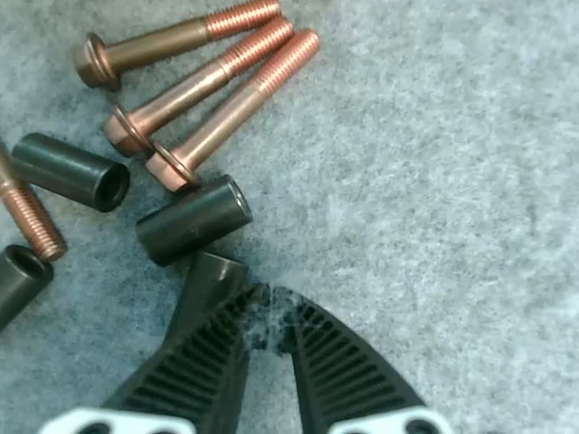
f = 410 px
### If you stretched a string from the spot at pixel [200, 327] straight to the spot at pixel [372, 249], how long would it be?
About 6.3 cm.

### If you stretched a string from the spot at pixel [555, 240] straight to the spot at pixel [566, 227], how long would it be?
About 0.6 cm.

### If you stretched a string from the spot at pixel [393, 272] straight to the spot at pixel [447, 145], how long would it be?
About 4.7 cm.

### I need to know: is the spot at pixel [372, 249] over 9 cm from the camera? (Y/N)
Y.

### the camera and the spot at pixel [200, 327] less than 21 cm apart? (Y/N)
Y.

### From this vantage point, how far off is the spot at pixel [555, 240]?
About 13.3 cm.

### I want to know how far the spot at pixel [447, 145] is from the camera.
About 14.0 cm.

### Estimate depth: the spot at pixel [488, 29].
About 14.4 cm.

